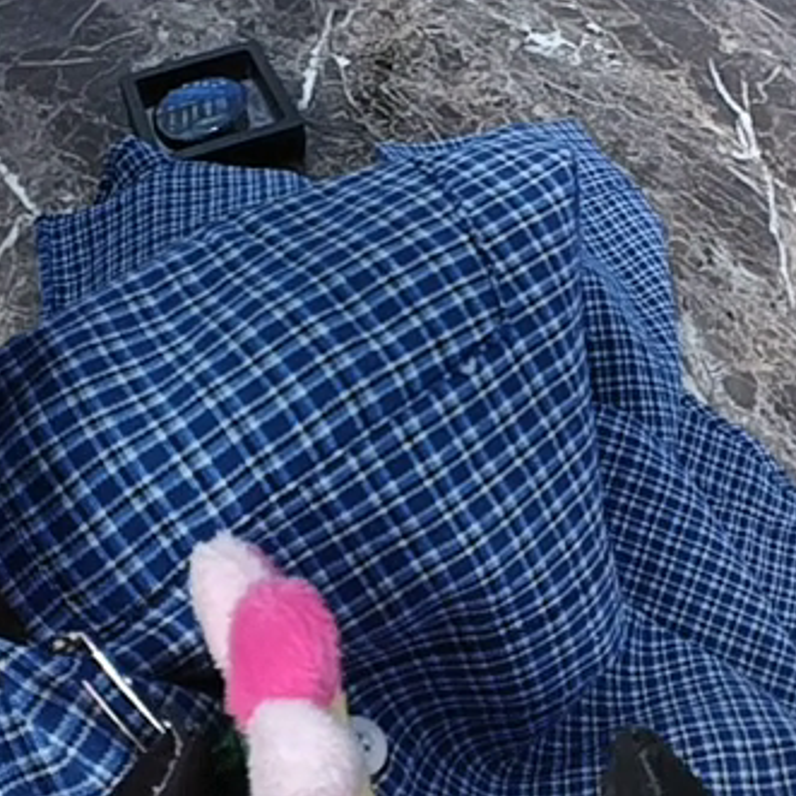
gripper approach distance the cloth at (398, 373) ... 6 cm.
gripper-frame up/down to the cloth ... Up: 2 cm.
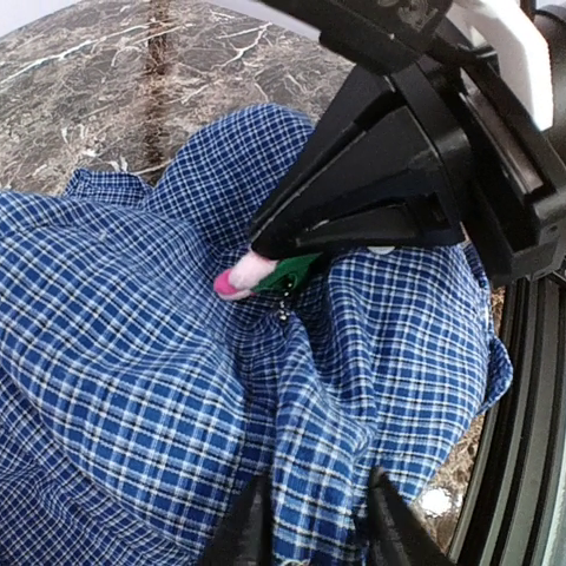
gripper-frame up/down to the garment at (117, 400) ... Up: 2 cm.
